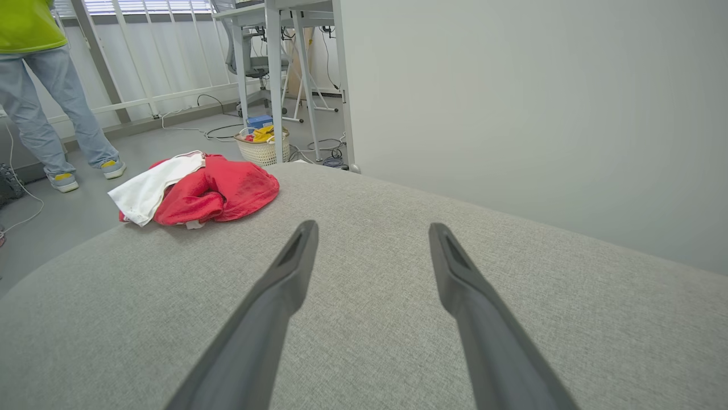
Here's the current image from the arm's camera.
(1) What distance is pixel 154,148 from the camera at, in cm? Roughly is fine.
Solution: 203
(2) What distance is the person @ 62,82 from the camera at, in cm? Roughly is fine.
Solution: 154
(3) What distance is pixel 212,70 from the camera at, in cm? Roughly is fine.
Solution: 279
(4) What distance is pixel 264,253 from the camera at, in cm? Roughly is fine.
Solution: 31
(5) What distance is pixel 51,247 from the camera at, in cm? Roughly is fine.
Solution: 118
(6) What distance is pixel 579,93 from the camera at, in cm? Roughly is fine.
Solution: 42
